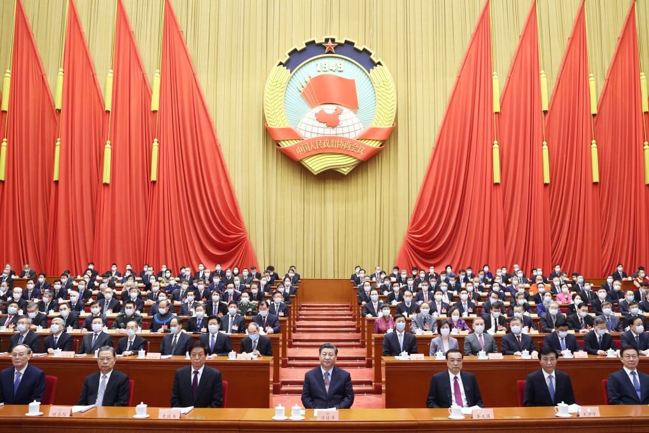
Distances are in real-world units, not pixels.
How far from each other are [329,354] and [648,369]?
3.18m

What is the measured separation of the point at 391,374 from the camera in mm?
5434

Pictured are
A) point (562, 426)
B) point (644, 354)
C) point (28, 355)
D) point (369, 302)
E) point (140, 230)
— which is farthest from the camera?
point (140, 230)

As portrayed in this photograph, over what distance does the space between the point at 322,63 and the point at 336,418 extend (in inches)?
478

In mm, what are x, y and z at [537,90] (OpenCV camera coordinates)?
(5201, -3077, 13930)

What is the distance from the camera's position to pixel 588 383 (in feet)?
17.8

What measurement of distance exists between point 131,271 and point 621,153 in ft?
38.5

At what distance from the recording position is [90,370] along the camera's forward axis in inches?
215

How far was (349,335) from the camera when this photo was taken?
9.21 meters

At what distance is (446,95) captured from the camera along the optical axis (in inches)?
566

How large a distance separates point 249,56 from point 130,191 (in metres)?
4.49

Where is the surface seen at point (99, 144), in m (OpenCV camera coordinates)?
(-5.49, -1.76, 13.95)

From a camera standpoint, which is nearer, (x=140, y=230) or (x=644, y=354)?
(x=644, y=354)

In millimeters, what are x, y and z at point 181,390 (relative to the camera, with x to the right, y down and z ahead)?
(-1137, 1374, 4531)

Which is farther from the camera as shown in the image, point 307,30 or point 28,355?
point 307,30

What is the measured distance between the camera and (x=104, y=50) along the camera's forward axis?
14430mm

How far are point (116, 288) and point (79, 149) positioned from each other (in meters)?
4.55

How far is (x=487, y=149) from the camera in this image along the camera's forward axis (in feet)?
45.5

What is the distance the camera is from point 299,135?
1405 centimetres

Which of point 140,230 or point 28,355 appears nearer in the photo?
point 28,355

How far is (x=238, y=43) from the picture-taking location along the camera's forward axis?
14531 mm

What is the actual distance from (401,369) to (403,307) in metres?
2.90

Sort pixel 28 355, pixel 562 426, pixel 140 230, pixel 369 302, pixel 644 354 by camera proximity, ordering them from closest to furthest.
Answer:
pixel 562 426 → pixel 28 355 → pixel 644 354 → pixel 369 302 → pixel 140 230
